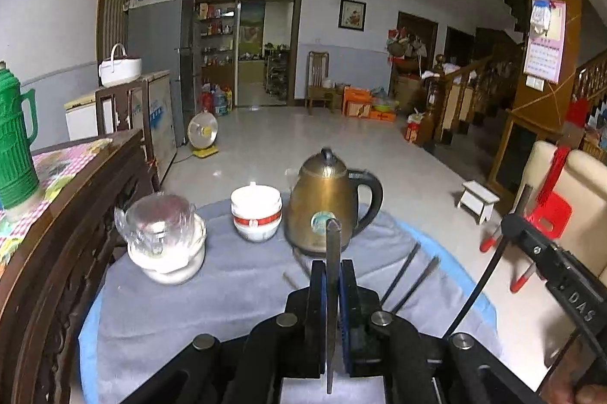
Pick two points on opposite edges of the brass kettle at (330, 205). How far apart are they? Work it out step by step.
Real size ≈ 21.3 cm
Endpoints: (303, 251), (352, 169)
Size in pixels = √((352 - 303)² + (251 - 169)²) = 96 px
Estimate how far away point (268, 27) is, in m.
3.95
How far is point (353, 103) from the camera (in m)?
4.13
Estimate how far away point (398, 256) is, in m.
0.62
